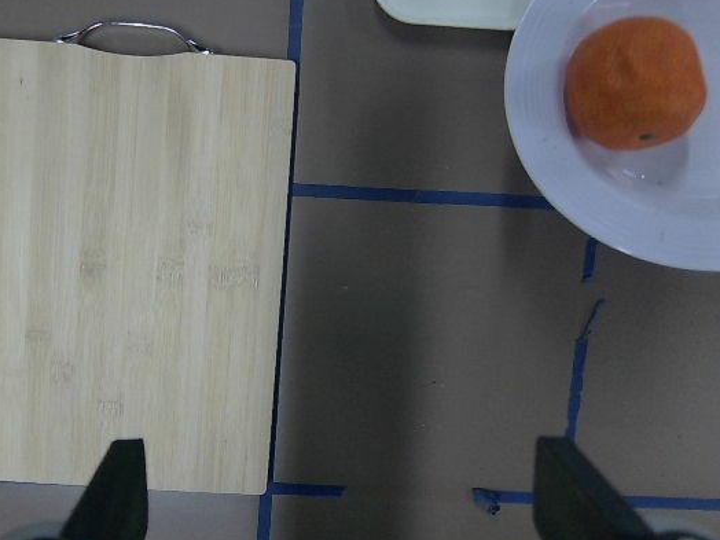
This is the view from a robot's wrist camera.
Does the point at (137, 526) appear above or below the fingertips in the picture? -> below
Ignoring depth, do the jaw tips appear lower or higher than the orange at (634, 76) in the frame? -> lower
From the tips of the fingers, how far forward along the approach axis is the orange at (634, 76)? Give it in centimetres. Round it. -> 22 centimetres
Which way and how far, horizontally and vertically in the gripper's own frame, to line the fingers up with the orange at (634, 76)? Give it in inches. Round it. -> right by 7 inches, up by 5 inches
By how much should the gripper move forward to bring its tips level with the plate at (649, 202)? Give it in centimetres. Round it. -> 25 centimetres
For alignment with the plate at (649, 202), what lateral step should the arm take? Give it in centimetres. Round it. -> right by 22 centimetres
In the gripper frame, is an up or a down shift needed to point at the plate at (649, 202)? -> up
